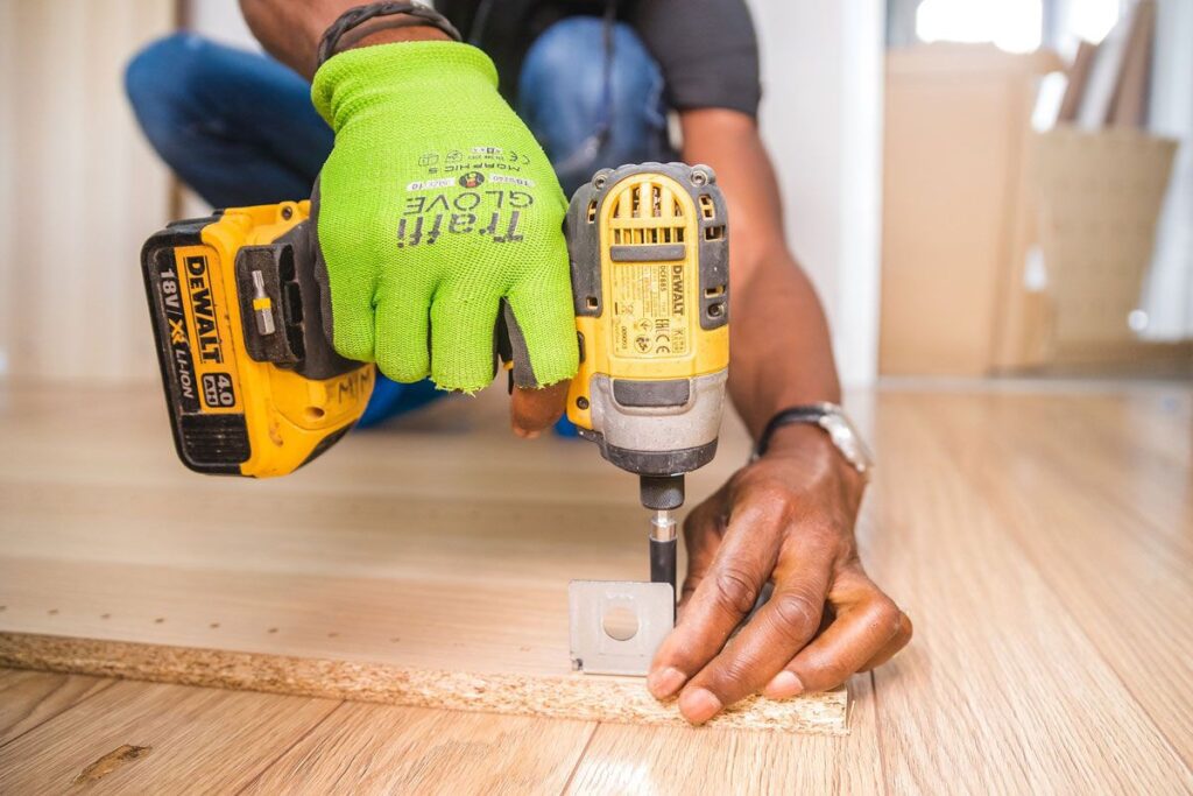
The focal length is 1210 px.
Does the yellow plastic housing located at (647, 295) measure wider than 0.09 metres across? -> No.
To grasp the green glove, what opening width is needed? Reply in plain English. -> 0.094 metres or so.
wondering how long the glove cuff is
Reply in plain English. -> It's 0.074 metres long.
